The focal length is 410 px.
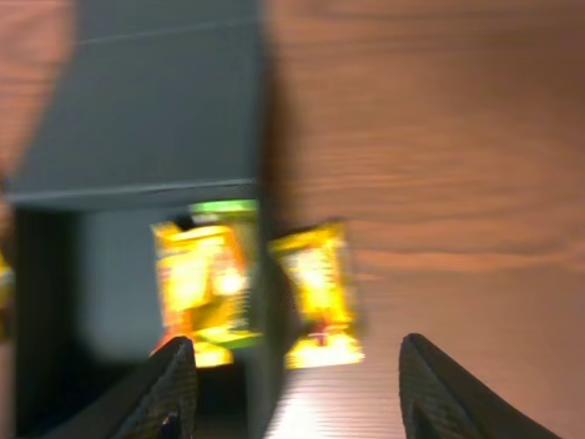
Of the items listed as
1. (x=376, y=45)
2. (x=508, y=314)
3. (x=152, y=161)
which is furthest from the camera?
(x=376, y=45)

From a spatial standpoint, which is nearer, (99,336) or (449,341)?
(449,341)

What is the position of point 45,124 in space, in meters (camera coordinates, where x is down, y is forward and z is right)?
(-0.082, 0.343, -0.211)

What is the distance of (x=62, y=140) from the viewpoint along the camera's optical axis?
329mm

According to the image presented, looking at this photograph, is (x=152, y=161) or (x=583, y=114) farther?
(x=583, y=114)

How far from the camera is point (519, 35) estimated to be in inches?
13.43

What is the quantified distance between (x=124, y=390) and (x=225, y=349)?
26.5 cm

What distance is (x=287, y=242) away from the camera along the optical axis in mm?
347

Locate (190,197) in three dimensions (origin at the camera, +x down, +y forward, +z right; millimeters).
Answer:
(-17, 321, -81)

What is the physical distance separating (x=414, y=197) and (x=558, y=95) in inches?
5.71

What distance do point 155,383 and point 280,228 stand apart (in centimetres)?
29.1

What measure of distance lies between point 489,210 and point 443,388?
30.3 centimetres

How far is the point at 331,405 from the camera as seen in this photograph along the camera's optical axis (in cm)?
34.3

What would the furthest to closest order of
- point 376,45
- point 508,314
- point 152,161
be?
point 376,45
point 508,314
point 152,161

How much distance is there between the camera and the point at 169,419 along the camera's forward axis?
0.257 feet

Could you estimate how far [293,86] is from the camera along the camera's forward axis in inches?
14.39

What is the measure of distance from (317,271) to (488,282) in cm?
14.2

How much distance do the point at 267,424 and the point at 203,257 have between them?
0.13 metres

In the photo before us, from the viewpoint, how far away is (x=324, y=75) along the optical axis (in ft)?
1.19

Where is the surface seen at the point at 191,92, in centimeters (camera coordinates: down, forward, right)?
(-10.5, 33.5, -8.4)

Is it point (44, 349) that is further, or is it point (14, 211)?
point (44, 349)

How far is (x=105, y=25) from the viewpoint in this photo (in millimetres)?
392

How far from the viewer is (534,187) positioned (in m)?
0.33
